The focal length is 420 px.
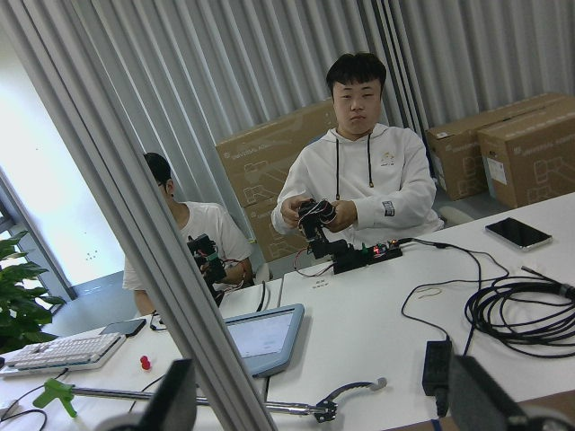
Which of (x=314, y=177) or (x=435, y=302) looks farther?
(x=314, y=177)

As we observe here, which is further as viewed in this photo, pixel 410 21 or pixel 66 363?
pixel 410 21

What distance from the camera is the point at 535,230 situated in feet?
3.321

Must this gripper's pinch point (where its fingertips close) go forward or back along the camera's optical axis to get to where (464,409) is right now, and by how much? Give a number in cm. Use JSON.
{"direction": "back", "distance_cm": 2.8}

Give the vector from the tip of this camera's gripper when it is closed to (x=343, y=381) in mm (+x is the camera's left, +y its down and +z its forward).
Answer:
(-92, 260, 640)

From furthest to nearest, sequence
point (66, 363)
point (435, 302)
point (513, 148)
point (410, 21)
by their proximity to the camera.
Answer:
point (410, 21) → point (513, 148) → point (66, 363) → point (435, 302)

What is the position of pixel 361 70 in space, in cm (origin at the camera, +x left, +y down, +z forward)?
(-23.8, -47.8, 137.6)

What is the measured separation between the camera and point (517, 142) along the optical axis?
2.425 metres

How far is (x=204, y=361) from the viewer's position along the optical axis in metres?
0.522

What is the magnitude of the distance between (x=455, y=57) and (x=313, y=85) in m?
1.075

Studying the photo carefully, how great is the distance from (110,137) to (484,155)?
2.797 m

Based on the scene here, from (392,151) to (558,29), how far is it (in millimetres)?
2428

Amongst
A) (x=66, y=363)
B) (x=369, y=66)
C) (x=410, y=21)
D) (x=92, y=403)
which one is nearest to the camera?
(x=92, y=403)

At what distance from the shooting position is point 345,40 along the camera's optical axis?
10.043 feet

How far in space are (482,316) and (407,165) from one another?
2.523 ft

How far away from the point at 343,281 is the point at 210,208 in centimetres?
64.0

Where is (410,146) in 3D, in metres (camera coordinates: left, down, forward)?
(-0.433, -0.247, 1.498)

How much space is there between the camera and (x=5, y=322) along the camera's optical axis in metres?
2.533

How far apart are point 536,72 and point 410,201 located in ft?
7.967

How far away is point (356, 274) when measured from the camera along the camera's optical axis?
1.139m

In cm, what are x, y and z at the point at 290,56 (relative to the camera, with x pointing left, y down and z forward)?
(-0.9, -119.2, 312.2)

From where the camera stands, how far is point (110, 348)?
3.965ft

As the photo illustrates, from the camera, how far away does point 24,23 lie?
0.389m

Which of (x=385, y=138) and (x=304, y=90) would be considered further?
(x=304, y=90)

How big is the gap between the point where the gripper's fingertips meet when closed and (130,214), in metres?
0.352

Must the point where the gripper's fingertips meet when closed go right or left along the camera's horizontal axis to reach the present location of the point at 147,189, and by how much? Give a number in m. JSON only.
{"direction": "left", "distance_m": 0.163}

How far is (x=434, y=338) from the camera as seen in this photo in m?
0.818
